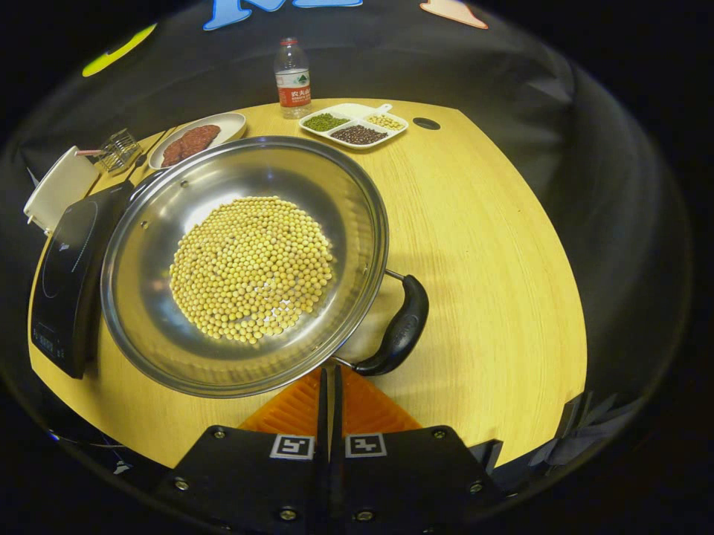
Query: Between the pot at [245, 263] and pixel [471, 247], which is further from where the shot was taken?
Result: Pixel [471, 247], by depth.
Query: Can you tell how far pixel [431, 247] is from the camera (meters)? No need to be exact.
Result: The camera is 0.24 meters from pixel [431, 247].
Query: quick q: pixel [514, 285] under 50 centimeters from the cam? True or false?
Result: True.
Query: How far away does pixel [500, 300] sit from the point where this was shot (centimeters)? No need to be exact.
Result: I'd say 22 centimeters.
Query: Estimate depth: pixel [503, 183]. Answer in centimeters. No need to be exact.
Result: I'd say 31 centimeters.
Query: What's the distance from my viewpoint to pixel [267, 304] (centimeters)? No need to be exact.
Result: About 19 centimeters.
